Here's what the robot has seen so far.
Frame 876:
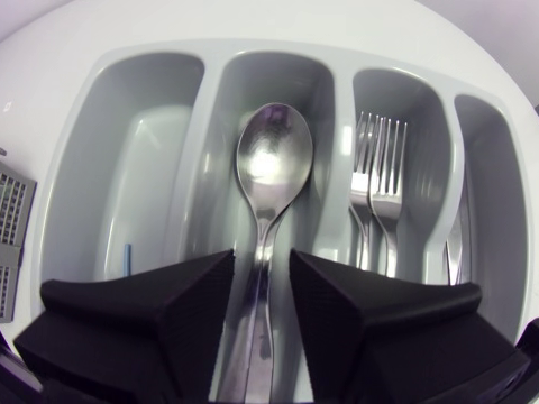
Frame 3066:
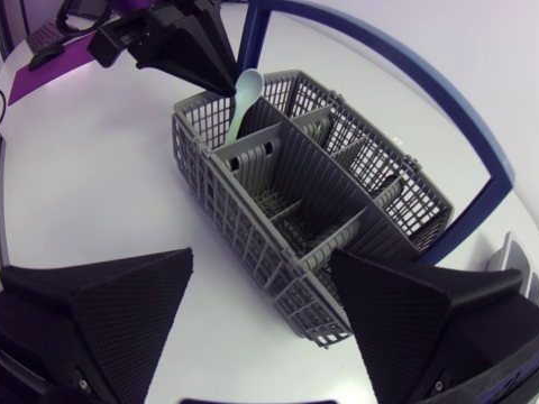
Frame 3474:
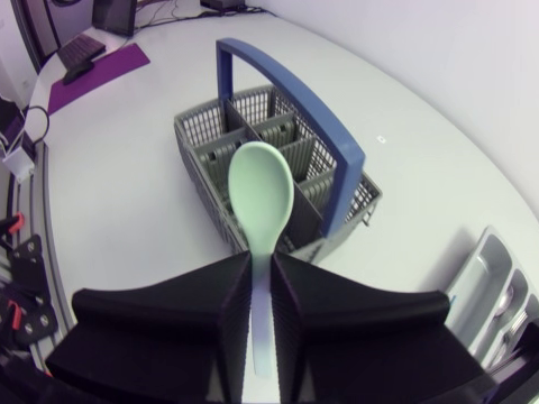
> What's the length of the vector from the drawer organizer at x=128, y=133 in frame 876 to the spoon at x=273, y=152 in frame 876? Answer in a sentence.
In the real scene, the drawer organizer at x=128, y=133 in frame 876 and the spoon at x=273, y=152 in frame 876 are separated by 10.9 centimetres, point to point.
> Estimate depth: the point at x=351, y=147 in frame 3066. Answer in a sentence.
The point at x=351, y=147 in frame 3066 has a depth from the camera of 21.9 centimetres.
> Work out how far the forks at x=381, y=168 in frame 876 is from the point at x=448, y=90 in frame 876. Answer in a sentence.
The estimated distance from the point at x=448, y=90 in frame 876 to the forks at x=381, y=168 in frame 876 is 6.6 centimetres.
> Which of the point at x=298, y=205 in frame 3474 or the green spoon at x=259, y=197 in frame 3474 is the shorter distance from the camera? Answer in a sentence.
In the comparison between the point at x=298, y=205 in frame 3474 and the green spoon at x=259, y=197 in frame 3474, the closer to the camera is the green spoon at x=259, y=197 in frame 3474.
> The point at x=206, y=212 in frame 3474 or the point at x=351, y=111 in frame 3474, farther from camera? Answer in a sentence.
Of the point at x=206, y=212 in frame 3474 and the point at x=351, y=111 in frame 3474, the more remote from the camera is the point at x=351, y=111 in frame 3474.
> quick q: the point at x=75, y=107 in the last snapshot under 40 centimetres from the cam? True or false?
False
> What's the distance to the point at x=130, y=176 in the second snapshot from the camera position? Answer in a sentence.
Along the camera's viewing axis, the point at x=130, y=176 in the second snapshot is 28.6 centimetres out.
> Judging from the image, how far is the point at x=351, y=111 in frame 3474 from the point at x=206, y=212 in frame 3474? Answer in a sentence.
distance from the point at x=351, y=111 in frame 3474 to the point at x=206, y=212 in frame 3474 is roughly 36.2 centimetres
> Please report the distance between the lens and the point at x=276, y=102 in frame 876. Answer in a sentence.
Looking through the camera, the point at x=276, y=102 in frame 876 is about 14.2 centimetres away.
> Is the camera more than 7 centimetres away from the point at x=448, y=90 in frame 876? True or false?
True
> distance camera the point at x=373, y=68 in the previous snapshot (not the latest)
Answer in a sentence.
The camera is separated from the point at x=373, y=68 in the previous snapshot (not the latest) by 57.9 centimetres.
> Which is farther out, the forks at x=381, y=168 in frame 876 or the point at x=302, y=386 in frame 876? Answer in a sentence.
Checking the forks at x=381, y=168 in frame 876 against the point at x=302, y=386 in frame 876, the farther from the camera turns out to be the forks at x=381, y=168 in frame 876.
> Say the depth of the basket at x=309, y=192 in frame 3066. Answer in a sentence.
The camera sees the basket at x=309, y=192 in frame 3066 at a depth of 22.5 centimetres.
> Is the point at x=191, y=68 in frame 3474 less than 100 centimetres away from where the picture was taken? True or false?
True
